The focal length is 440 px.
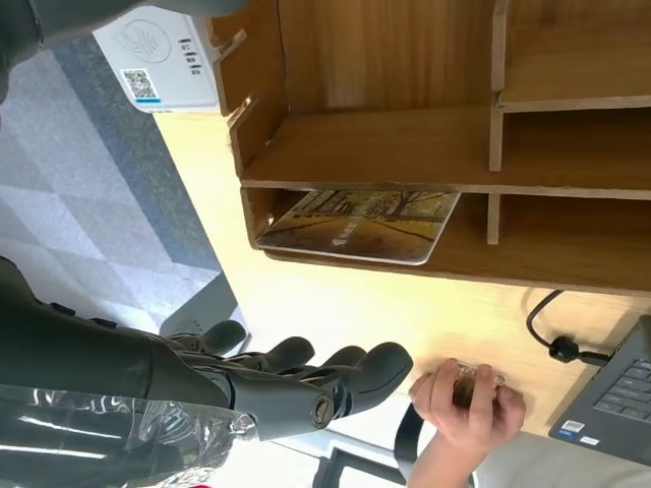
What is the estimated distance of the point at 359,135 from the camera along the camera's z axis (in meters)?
0.190

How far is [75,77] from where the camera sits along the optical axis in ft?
4.800

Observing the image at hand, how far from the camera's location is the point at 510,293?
1.255 ft

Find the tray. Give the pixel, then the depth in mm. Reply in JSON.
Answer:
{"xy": [571, 142], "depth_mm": 157}

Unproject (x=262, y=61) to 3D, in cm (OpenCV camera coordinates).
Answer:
(-2.9, -8.4, 20.0)

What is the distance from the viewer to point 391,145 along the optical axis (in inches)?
7.02

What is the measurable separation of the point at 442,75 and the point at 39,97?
1.890 m

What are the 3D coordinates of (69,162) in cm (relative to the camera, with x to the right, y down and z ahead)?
(-114.0, -36.7, 185.7)

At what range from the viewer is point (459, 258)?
16.7 centimetres

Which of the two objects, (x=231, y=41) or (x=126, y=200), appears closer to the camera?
(x=231, y=41)

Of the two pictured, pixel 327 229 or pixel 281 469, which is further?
pixel 281 469

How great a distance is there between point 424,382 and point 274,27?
1.435 ft

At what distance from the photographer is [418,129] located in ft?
0.603

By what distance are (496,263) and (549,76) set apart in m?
0.063

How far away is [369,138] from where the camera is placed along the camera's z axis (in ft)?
0.611

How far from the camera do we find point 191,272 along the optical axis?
2266 mm

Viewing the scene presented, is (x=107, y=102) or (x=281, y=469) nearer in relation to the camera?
(x=107, y=102)

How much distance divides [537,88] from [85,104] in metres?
1.758
